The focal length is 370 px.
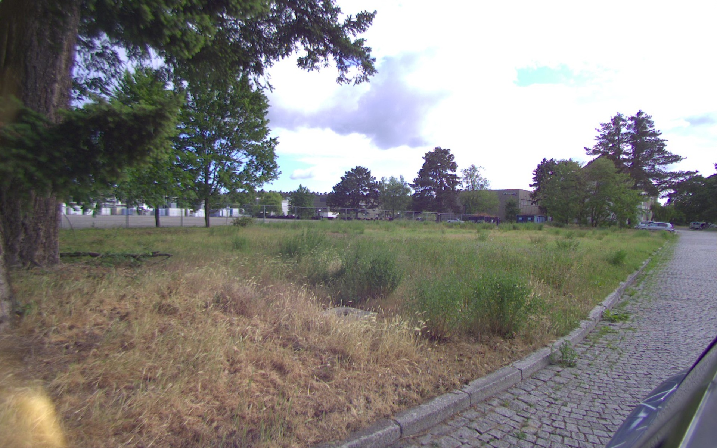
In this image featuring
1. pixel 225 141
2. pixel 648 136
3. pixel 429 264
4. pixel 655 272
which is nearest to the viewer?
pixel 429 264

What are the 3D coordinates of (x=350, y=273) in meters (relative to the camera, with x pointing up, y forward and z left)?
(-0.87, 6.25, 0.05)

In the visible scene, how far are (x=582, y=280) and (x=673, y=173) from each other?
76889 millimetres

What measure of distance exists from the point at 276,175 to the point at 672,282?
2332 centimetres

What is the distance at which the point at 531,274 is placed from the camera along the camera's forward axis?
744cm

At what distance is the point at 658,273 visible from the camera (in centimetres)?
1119

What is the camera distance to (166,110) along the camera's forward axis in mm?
3305

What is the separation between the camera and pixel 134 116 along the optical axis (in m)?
3.59

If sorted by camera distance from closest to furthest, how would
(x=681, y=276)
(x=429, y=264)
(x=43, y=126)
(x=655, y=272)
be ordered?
(x=43, y=126)
(x=429, y=264)
(x=681, y=276)
(x=655, y=272)

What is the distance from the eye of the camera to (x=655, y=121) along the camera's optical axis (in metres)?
64.4

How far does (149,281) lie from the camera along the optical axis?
511cm

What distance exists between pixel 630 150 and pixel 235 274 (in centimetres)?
7848

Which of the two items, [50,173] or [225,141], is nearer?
[50,173]

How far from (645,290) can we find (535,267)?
2823 millimetres

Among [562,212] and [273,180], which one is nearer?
[273,180]

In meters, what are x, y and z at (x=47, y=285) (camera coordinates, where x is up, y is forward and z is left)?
(-0.69, 4.05, 3.34)

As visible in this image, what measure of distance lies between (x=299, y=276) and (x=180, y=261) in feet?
8.19

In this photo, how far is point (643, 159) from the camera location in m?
62.4

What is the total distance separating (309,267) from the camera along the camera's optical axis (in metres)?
7.53

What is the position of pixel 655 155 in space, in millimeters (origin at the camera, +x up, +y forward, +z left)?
(11348, 68056, -55401)

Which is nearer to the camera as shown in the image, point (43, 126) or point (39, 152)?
point (39, 152)

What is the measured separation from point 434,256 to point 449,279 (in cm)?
333

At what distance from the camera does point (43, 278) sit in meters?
4.57
